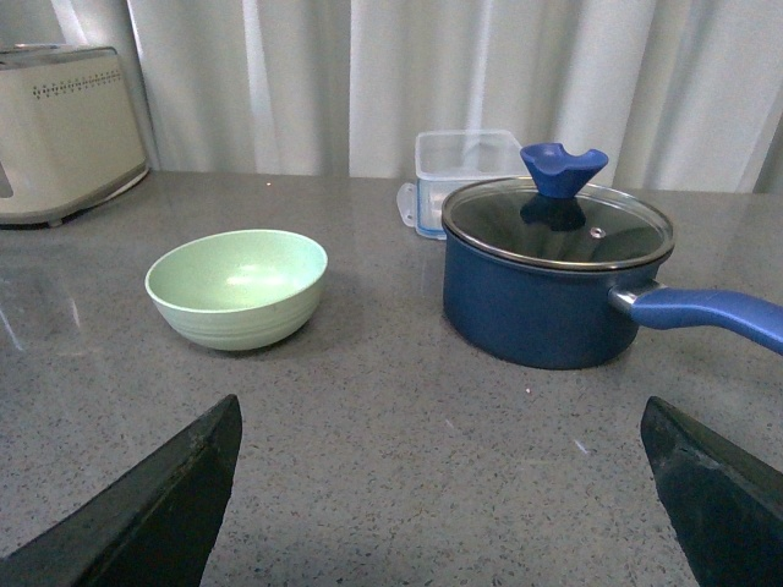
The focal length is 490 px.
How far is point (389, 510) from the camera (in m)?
0.251
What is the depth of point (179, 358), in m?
0.361
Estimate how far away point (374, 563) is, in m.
0.227
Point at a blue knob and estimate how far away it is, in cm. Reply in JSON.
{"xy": [564, 170], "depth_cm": 33.1}
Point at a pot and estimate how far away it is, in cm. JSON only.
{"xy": [551, 286], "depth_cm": 30.9}
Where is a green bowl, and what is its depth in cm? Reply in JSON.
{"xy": [236, 286], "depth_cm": 42.3}
